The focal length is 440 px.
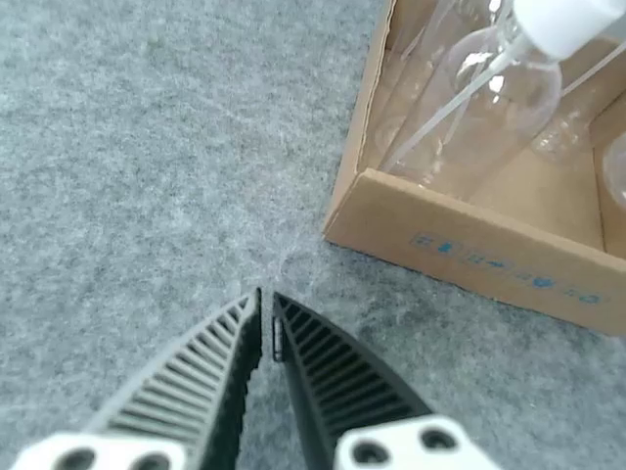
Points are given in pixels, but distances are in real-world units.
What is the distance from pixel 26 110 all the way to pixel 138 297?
0.328ft

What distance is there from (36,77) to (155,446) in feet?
0.640

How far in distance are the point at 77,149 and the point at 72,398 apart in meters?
0.100

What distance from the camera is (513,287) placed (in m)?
0.179

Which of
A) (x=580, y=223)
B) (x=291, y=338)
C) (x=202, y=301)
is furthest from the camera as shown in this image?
(x=580, y=223)

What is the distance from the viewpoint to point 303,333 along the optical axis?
0.113 m

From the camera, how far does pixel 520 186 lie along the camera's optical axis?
0.246 m

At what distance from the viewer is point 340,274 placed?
18.4 cm

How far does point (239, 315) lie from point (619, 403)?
169 mm

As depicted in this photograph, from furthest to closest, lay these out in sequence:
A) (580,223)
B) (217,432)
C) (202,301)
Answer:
(580,223) > (202,301) > (217,432)

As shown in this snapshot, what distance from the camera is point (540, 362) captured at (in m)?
0.185

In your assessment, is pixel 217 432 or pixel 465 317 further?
pixel 465 317

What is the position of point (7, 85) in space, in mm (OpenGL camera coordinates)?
(-134, 68, -194)

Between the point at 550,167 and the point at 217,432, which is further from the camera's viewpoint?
the point at 550,167

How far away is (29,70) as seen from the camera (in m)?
0.201

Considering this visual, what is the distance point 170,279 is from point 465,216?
0.109 m

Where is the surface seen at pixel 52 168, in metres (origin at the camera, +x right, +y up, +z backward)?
(-0.104, 0.029, -0.178)

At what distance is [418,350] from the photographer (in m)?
0.176

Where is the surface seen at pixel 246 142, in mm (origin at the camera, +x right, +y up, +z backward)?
(-30, 46, -206)

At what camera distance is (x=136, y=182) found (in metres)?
0.183

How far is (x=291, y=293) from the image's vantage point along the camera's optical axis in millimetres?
176

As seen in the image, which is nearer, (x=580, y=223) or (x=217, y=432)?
(x=217, y=432)

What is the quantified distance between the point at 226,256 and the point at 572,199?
0.197 m
